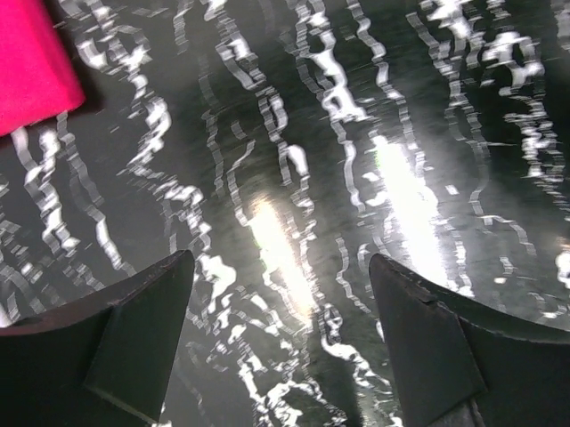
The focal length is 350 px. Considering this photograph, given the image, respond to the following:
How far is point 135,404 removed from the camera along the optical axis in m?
0.095

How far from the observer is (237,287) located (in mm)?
330

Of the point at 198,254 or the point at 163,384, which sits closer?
the point at 163,384

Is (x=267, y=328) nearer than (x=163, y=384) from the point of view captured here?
No

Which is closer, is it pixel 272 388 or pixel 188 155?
pixel 188 155

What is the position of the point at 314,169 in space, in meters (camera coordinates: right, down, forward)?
(0.024, -0.041, 0.299)

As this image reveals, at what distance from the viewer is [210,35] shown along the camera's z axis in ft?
0.920

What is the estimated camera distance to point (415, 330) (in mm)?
101

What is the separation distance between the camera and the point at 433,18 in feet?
0.867

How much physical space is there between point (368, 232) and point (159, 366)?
22.8 cm

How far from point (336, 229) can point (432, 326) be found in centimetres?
22.1

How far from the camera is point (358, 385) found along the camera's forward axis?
0.344 metres

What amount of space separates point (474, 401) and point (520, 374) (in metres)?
0.018

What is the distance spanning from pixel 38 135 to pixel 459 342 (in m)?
0.367

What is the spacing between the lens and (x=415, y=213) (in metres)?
0.300

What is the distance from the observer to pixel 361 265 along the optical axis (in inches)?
12.40

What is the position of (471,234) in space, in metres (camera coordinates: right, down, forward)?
(0.161, 0.015, 0.300)

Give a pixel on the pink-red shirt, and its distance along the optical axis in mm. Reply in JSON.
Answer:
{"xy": [31, 62], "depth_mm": 269}
